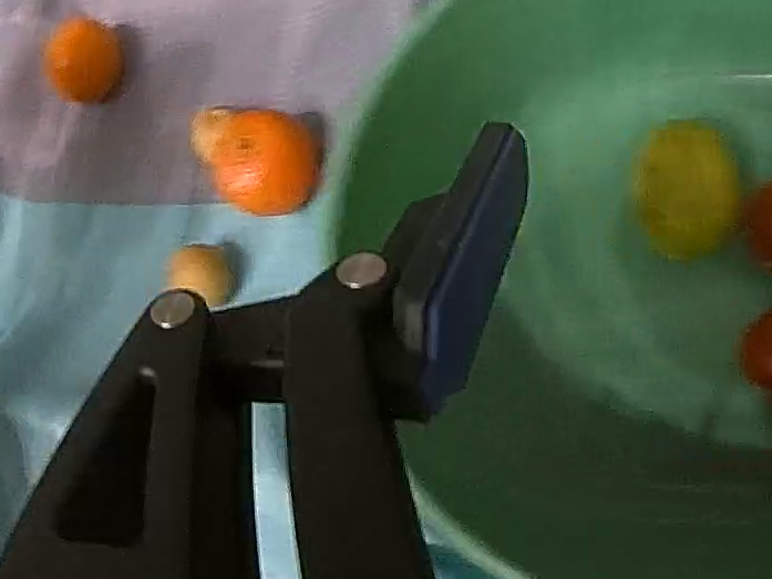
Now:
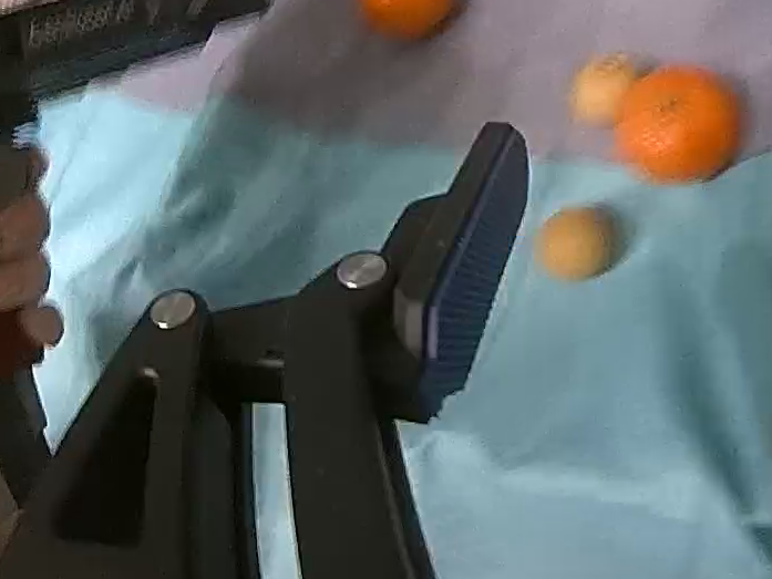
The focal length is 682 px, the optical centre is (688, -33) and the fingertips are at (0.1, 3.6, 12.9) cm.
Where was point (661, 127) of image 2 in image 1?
[239, 166]
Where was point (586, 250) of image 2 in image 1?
[209, 284]
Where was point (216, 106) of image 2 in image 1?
out of view
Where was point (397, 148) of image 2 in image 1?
[87, 208]
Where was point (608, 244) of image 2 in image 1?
[230, 276]
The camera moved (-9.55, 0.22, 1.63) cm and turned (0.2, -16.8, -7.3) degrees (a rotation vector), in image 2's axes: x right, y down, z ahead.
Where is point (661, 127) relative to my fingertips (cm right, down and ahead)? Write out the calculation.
Match in image 1: (239, 166)
Lens distortion: too large to triangulate
Estimated depth: about 22.1 cm
Right of the camera = (x - centre x) * depth / focal length = (661 - 688) * 22.1 / 682 = -0.9 cm
Down from the camera = (y - centre y) * depth / focal length = (127 - (-33)) * 22.1 / 682 = 5.2 cm
From the fingertips = (right, down, depth) - fingertips = (-0.9, 5.2, 22.1) - (0.1, 3.6, 12.9) = (-1.0, 1.6, 9.2) cm
Between the fingers? no
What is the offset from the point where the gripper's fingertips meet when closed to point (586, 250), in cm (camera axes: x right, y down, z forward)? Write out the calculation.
Match in image 1: (209, 284)
Lens distortion: too large to triangulate
Estimated depth: about 20.8 cm
Right of the camera: about -3.3 cm
Down from the camera: about 9.3 cm
From the fingertips = (right, down, depth) - fingertips = (-3.3, 9.3, 20.8) - (0.1, 3.6, 12.9) = (-3.4, 5.7, 7.9) cm
Between the fingers? no
